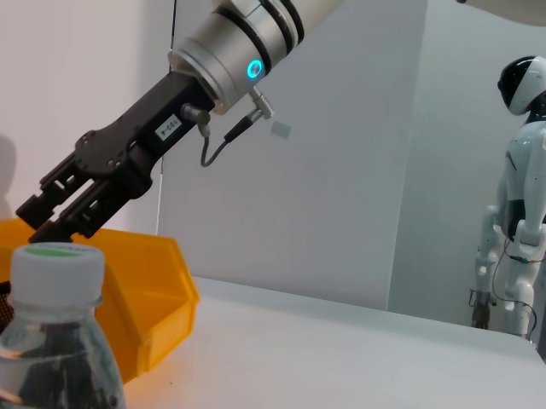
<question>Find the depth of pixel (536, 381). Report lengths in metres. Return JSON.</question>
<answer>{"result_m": 0.599}</answer>
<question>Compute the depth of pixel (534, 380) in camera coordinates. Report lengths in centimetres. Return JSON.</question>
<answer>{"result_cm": 59.8}</answer>
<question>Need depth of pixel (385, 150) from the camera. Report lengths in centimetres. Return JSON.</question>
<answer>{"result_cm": 82.5}</answer>
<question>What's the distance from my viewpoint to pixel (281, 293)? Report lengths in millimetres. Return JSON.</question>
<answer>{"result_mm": 849}</answer>
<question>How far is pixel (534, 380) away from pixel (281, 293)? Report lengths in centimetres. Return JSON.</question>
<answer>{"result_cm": 38.2}</answer>
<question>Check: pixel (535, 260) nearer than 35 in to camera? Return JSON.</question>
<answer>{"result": false}</answer>
